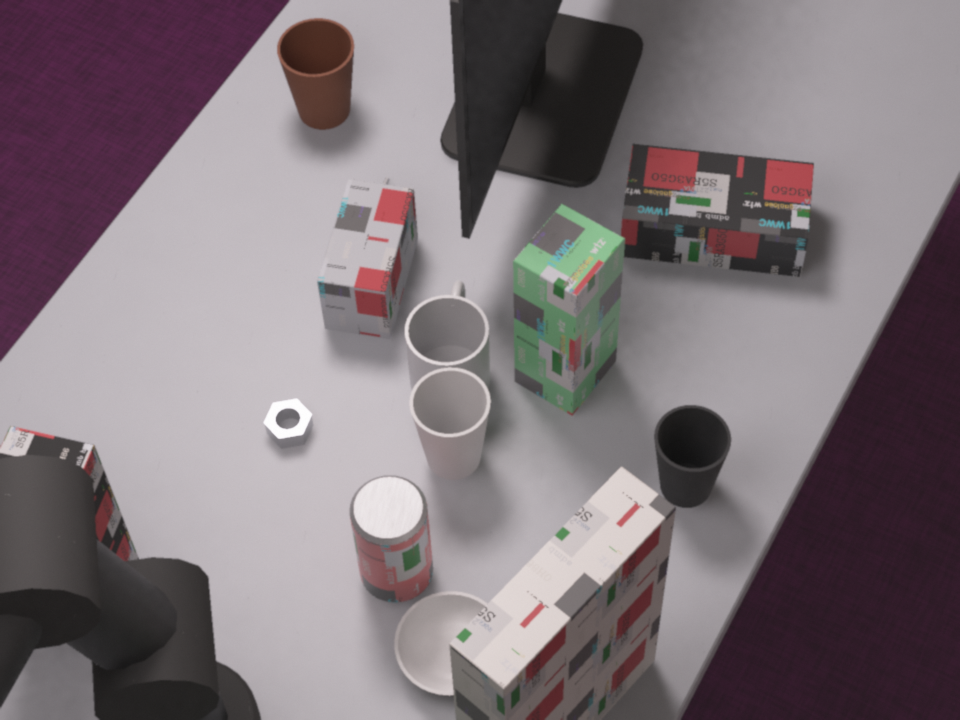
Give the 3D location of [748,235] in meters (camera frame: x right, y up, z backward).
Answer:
(0.257, 0.119, -1.810)

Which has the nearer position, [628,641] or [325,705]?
[628,641]

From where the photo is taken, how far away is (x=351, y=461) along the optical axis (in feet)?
5.760

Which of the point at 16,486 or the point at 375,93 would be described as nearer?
the point at 16,486

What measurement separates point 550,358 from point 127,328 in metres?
0.427

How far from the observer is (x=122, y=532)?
1.638 meters

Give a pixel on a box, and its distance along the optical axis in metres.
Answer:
(567, 308), 1.632 metres

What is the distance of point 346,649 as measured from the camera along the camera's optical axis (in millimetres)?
1655

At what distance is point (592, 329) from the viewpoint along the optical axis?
169.2cm

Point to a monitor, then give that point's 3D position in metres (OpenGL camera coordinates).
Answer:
(553, 87), at (0.077, 0.286, -1.979)

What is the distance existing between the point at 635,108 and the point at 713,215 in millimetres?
210

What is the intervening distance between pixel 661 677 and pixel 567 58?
0.701 m

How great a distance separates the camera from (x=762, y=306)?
183.8cm

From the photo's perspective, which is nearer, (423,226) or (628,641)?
(628,641)

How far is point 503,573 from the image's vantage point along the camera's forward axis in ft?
5.547

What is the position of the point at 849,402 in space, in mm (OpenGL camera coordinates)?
(503, -58, -2573)

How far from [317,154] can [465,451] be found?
422 millimetres

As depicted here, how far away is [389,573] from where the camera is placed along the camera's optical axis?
1.623 meters

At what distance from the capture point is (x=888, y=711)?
233.5cm
